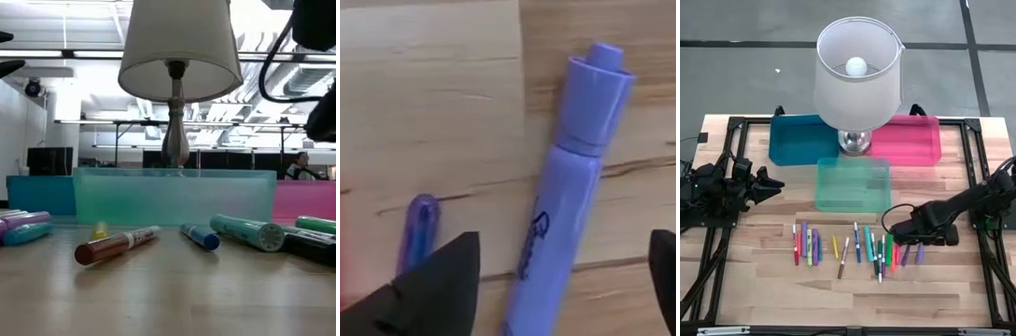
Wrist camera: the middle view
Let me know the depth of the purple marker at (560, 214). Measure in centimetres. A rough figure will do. Around 12 cm
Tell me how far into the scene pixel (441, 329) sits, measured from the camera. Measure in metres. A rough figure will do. Around 0.07 m
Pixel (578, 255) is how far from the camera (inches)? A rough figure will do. Around 6 in
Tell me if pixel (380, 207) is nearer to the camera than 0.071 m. No
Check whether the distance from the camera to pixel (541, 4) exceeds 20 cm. No
